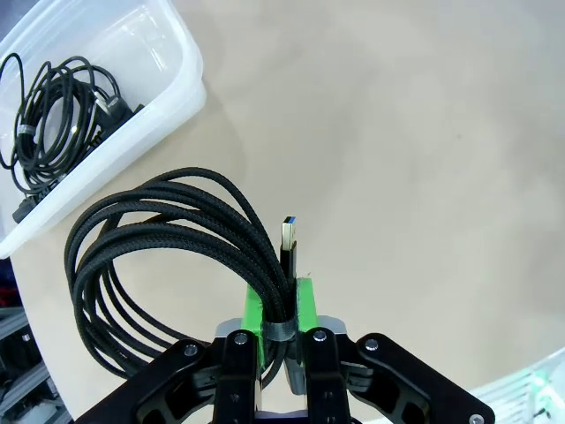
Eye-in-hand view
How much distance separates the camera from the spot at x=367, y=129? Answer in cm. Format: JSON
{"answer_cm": 32.7}
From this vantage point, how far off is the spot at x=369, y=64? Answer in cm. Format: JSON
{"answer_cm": 31.8}
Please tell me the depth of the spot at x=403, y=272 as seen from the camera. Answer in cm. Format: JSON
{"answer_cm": 34.1}
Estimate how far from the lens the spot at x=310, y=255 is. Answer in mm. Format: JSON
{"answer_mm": 343}
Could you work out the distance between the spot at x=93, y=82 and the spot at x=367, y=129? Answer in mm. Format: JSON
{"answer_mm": 303}
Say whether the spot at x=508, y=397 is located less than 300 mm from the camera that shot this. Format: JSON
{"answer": false}
